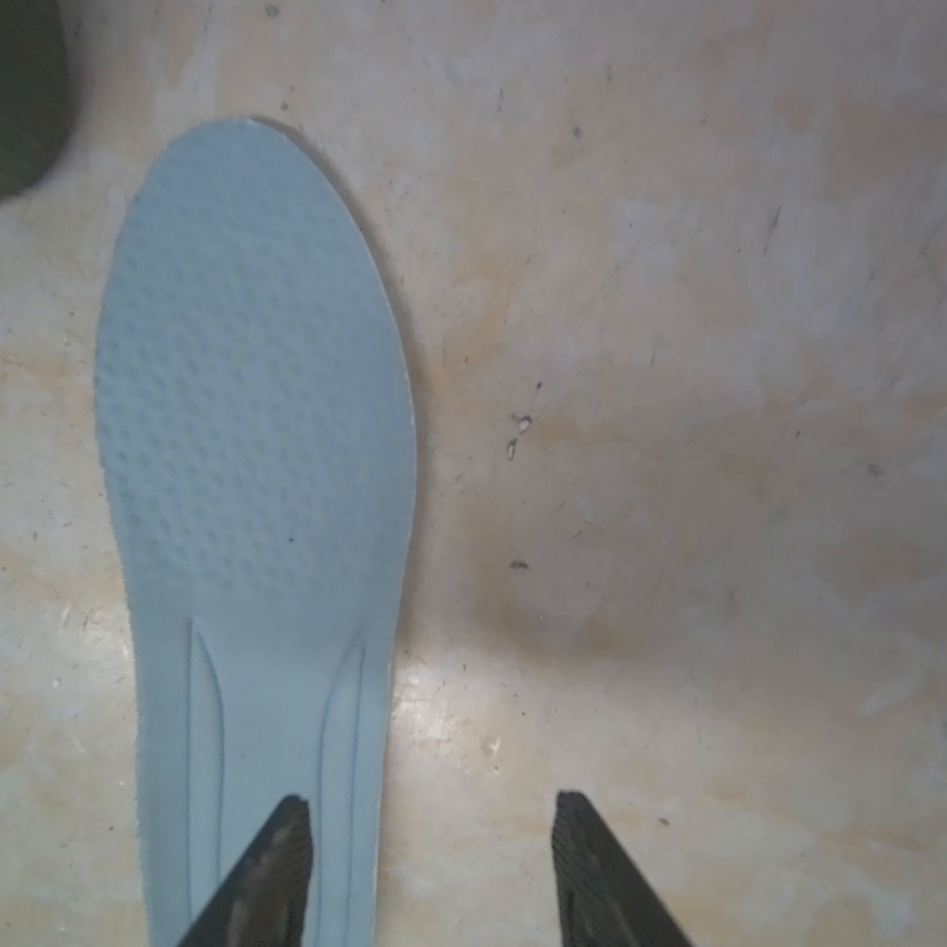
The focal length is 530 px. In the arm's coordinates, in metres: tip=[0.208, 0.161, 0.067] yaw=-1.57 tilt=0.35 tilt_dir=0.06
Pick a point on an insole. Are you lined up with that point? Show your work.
Insole: pixel (262, 409)
Spot straight below the gripper: (444, 668)
Error right in the image ≈ -0.048 m
Error up in the image ≈ 0.067 m
Image right, in the arm's axes = (cos(yaw), sin(yaw)) = (cos(-1.57), sin(-1.57)) = (0.001, -1.000)
Image up, in the arm's axes = (-sin(yaw), cos(yaw)) = (1.000, 0.001)
Move = error right * image right + error up * image up = -0.048 * (0.001, -1.000) + 0.067 * (1.000, 0.001) = (0.067, 0.048) m
Goal = tip + move = (0.208, 0.161) + (0.067, 0.048) = (0.275, 0.209) m
Length of the move = sqrt(0.067^2 + 0.048^2) = 0.082 m
Lined up (within 0.02 m)? 0.082 >= 0.02, so no
